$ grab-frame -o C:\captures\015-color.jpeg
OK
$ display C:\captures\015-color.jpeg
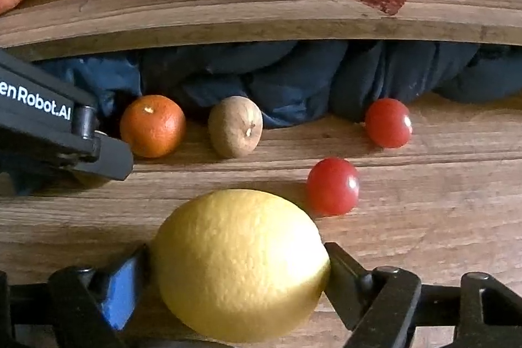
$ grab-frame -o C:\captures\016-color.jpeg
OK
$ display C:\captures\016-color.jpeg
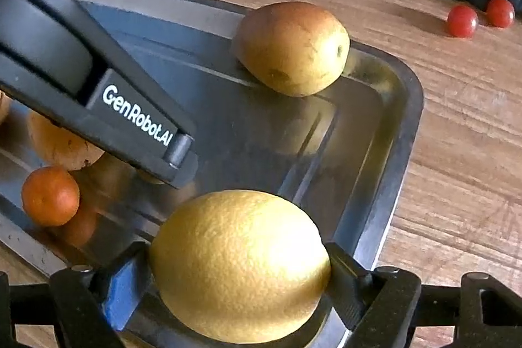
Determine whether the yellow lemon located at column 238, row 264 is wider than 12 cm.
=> No.
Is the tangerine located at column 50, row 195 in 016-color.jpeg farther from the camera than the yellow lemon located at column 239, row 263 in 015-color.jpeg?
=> Yes.
